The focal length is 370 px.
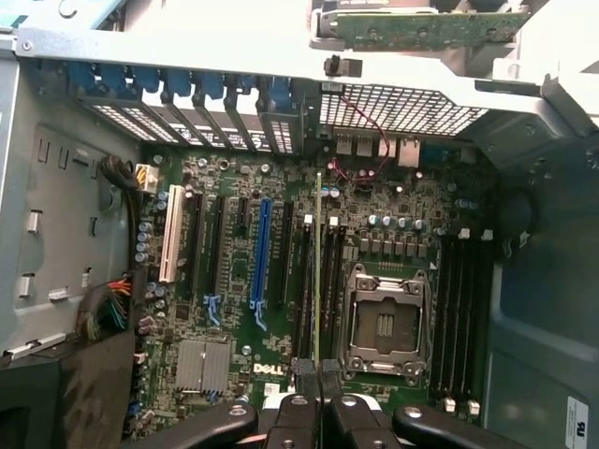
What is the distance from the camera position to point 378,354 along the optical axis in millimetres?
322

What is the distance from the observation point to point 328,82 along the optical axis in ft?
0.628

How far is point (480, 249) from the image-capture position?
0.327 meters

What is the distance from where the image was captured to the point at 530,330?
27.1 cm

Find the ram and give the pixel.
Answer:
(318, 270)

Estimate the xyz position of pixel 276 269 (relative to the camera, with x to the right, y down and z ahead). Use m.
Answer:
(-0.020, 0.037, 0.332)

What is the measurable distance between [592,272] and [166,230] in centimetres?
30.9

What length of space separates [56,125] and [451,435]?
0.856 feet

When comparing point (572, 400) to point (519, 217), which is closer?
point (572, 400)

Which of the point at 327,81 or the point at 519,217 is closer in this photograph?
the point at 327,81

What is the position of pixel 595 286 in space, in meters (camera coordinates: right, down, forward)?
(0.172, 0.034, 0.211)

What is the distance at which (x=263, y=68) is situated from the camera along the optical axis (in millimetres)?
189

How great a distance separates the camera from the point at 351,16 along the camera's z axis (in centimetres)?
28.4

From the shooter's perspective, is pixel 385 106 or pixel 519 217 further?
pixel 519 217

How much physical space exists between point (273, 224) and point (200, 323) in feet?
0.362

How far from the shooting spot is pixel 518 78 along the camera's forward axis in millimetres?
202

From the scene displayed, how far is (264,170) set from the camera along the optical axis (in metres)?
0.336

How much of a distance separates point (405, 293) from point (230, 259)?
15.9 centimetres

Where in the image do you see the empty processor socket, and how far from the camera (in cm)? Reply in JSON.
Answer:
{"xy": [385, 324], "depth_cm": 32.6}
